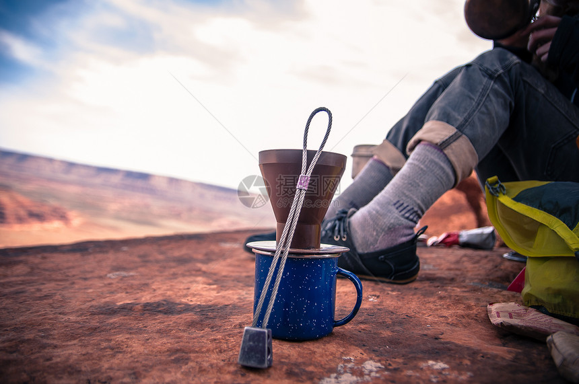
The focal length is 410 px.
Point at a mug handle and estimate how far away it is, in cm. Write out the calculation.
Location: (358, 296)
Edges: (347, 323), (352, 273)
Size in pixels = sqrt((352 - 347)^2 + (323 - 273)^2) = 50 px
Real size: about 5.2 cm
Depth = focal length * real size / size in pixels = 410 * 5.2 / 50 = 42.6 cm
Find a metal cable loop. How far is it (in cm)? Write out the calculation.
Location: (290, 224)
Edges: (262, 327), (324, 109)
Size in pixels = sqrt((324 - 262)^2 + (327 - 109)^2) = 227 px
Real size: about 21.8 cm
Depth = focal length * real size / size in pixels = 410 * 21.8 / 227 = 39.4 cm
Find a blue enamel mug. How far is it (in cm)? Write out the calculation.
Location: (303, 291)
Edges: (258, 241), (332, 329)
Size in pixels = sqrt((332 - 258)^2 + (329 - 241)^2) = 115 px
Real size: about 11.2 cm
Depth = focal length * real size / size in pixels = 410 * 11.2 / 115 = 39.9 cm
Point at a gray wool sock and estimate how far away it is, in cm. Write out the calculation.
Location: (402, 201)
Edges: (357, 249), (446, 155)
Size in pixels = sqrt((446 - 357)^2 + (249 - 155)^2) = 129 px
Real size: about 19.4 cm
Depth = focal length * real size / size in pixels = 410 * 19.4 / 129 = 61.7 cm
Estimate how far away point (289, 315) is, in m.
0.402
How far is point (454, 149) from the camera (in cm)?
60.5
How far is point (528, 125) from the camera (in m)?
0.692
